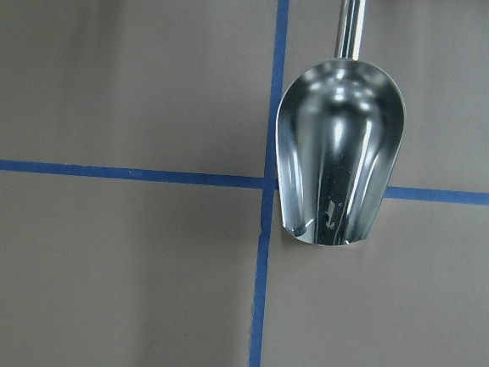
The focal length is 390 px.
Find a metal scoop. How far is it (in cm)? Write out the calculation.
Pixel: (341, 112)
Edge pixels: (277, 119), (402, 125)
Size in pixels = √((402 − 277)² + (125 − 119)²) = 125 px
True size ≈ 9.6 cm
Depth = focal length × true size ÷ size in pixels = 390 × 9.6 ÷ 125 = 30.0 cm
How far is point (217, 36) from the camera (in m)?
0.359
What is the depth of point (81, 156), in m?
0.366
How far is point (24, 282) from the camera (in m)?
0.365
